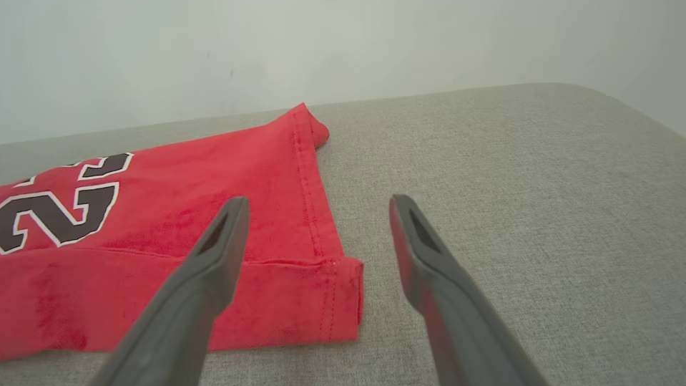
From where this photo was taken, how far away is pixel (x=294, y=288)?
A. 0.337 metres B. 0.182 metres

B.

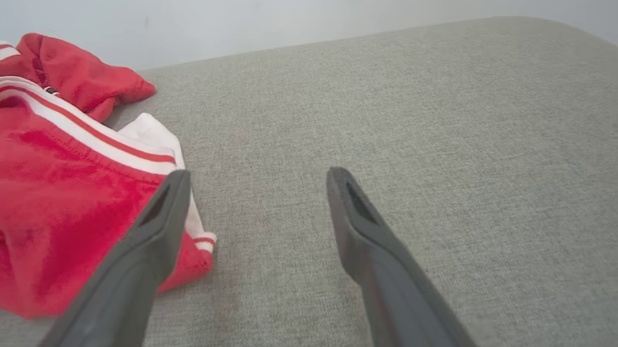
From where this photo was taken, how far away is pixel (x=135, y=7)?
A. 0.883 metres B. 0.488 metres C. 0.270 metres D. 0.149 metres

B.

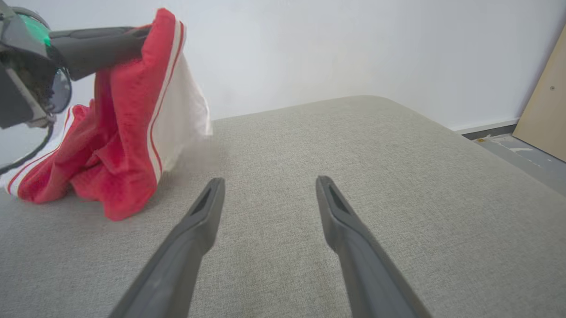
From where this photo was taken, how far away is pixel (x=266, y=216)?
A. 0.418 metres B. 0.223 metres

B.

